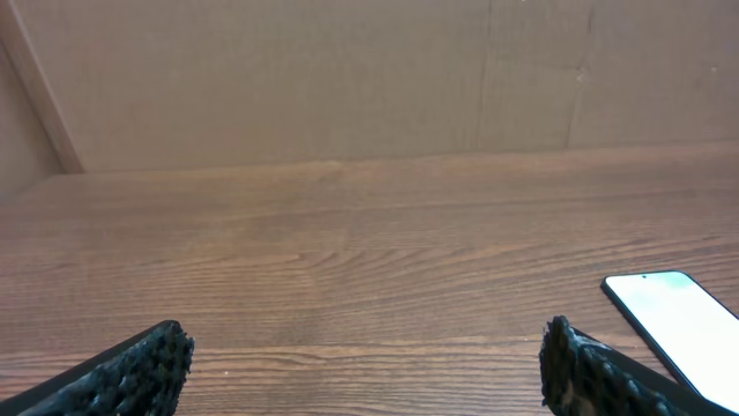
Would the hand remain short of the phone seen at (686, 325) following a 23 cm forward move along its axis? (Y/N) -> N
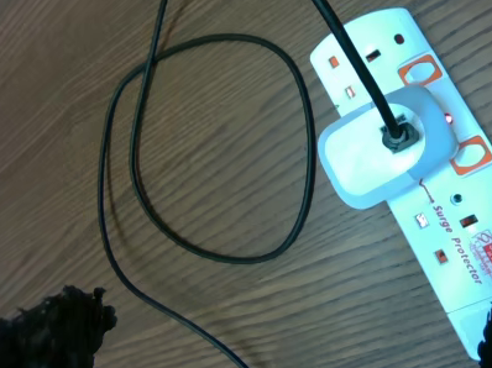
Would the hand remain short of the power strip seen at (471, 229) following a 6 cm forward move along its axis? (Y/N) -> Y
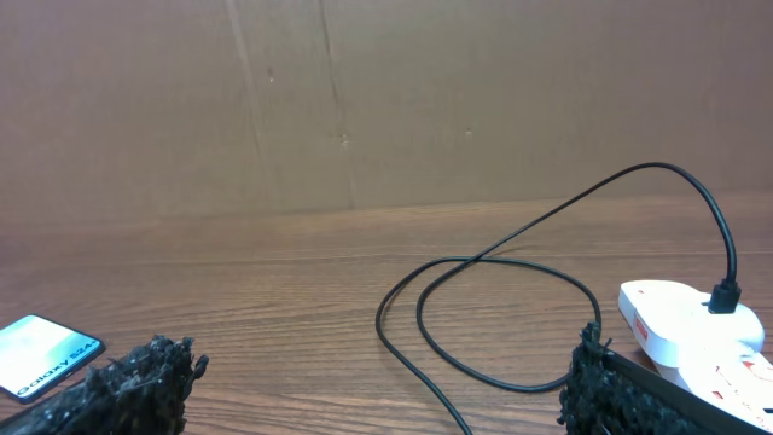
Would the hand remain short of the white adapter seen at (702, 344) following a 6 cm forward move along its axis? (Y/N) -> Y
